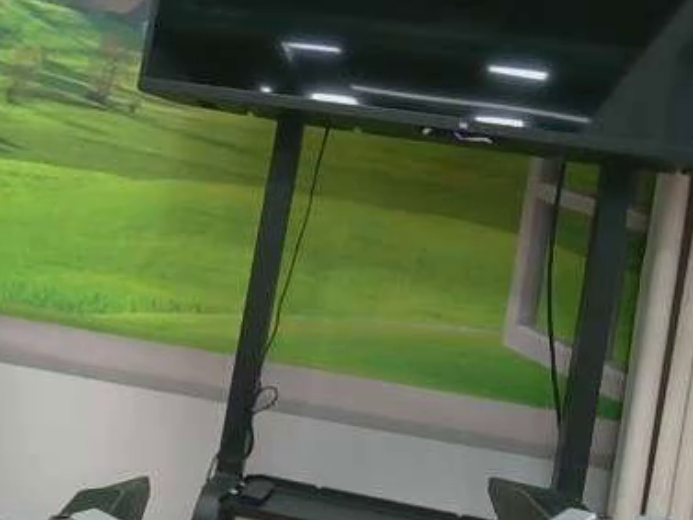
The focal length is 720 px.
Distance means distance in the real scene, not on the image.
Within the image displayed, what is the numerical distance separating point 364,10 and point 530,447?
75.8 cm

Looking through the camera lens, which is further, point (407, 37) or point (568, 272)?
point (568, 272)

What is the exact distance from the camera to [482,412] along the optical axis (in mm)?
1247

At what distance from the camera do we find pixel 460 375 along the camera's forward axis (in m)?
1.25

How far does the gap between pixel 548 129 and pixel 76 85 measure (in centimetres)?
83.9

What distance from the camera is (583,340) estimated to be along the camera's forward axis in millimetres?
1138

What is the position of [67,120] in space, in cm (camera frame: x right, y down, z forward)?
(-51.6, -25.8, 131.7)

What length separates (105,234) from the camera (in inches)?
50.68

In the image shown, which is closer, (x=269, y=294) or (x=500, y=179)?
(x=269, y=294)

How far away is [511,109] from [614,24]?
0.18 m

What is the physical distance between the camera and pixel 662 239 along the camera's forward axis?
46.15 inches

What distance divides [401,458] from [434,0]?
0.73 meters

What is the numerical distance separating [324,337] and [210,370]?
211 mm

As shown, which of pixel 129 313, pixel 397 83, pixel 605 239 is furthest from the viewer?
pixel 129 313

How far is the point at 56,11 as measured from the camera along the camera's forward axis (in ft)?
4.41

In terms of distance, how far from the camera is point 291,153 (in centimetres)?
118.1

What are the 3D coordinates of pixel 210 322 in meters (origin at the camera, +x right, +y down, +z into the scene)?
(-0.243, 0.112, 1.266)

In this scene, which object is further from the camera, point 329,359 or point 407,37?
point 329,359

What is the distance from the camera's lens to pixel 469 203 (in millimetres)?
1296

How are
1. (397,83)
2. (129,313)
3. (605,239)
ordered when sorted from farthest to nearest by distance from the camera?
(129,313), (605,239), (397,83)

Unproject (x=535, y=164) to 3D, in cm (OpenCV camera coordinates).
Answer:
(32.7, -16.3, 130.3)

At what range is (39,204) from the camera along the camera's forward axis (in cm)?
129.5

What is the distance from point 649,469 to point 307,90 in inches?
30.47
